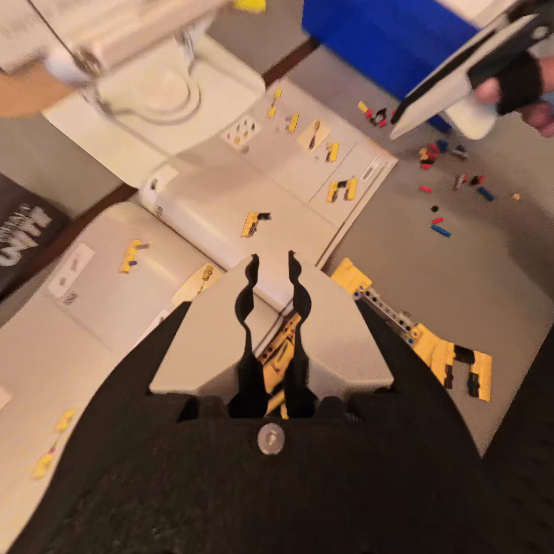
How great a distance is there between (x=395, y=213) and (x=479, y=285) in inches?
5.29

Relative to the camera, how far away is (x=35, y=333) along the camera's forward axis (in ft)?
0.673

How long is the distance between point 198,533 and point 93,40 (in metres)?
0.211

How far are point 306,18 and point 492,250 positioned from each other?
16.23 inches

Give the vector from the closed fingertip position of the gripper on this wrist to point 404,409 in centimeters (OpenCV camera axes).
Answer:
(3.2, 4.8, -9.4)

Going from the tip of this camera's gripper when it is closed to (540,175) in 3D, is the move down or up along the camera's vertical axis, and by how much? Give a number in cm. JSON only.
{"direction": "up", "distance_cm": 13.6}

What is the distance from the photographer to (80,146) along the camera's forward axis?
255 mm

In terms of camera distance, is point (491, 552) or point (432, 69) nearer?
point (491, 552)

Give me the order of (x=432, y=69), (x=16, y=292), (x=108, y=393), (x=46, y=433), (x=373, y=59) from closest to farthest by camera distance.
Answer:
(x=108, y=393) → (x=46, y=433) → (x=16, y=292) → (x=432, y=69) → (x=373, y=59)

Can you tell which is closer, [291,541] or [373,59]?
[291,541]

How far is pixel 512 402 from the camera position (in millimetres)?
256

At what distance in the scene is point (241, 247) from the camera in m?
0.231

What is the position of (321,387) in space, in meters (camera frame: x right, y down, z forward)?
(0.013, 0.033, 0.070)

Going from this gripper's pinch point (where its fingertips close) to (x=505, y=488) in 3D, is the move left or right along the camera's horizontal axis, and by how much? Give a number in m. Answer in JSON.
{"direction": "right", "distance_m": 0.215}

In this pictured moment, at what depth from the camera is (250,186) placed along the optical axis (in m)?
0.263

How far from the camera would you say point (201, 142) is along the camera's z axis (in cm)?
27.6

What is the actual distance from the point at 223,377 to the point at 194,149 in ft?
0.862

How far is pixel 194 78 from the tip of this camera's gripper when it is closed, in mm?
297

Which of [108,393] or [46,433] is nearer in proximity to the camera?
[108,393]

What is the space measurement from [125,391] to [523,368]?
1.285 ft

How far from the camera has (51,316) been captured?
20.8 centimetres

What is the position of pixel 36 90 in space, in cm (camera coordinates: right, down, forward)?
(-13.7, -10.6, 13.2)

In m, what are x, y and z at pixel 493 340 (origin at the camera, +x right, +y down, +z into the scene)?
(0.252, 0.073, 0.271)

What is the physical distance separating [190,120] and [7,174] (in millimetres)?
196

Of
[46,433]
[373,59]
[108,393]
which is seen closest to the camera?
[108,393]

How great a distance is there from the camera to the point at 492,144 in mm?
343

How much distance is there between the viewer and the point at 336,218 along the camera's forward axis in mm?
277
